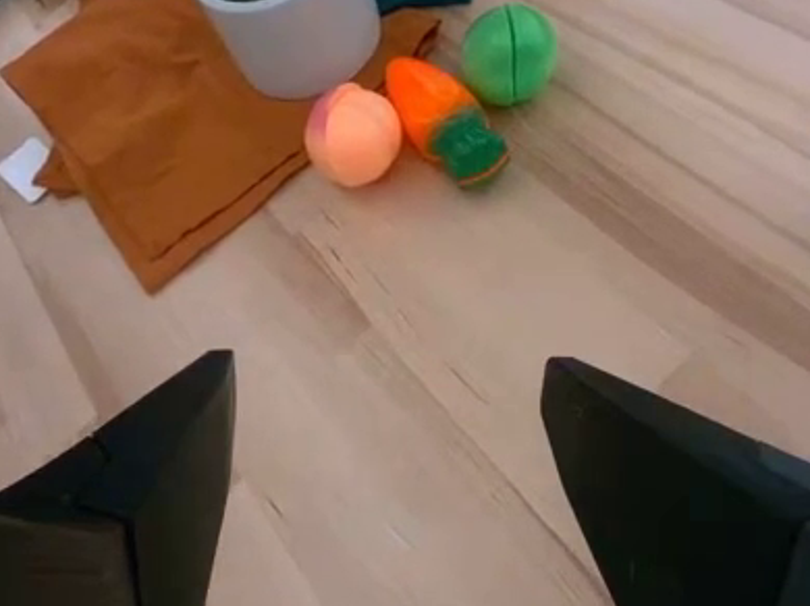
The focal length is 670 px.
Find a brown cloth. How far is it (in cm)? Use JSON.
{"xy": [179, 150], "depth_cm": 41.8}
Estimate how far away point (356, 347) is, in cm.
32.6
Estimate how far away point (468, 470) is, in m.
0.284
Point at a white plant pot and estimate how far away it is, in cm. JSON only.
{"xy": [304, 34], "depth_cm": 37.0}
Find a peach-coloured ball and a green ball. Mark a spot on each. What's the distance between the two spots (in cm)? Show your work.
Peach-coloured ball: pixel (354, 129), depth ≈ 33.6 cm
Green ball: pixel (511, 44), depth ≈ 33.1 cm
Gap in the image plane ≈ 8.8 cm
Depth gap = 33.6 - 33.1 = 0.5 cm
Total distance = √(gap in the image plane² + depth gap²) = √(8.8² + 0.5²) = 8.8 cm
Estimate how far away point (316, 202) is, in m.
0.374
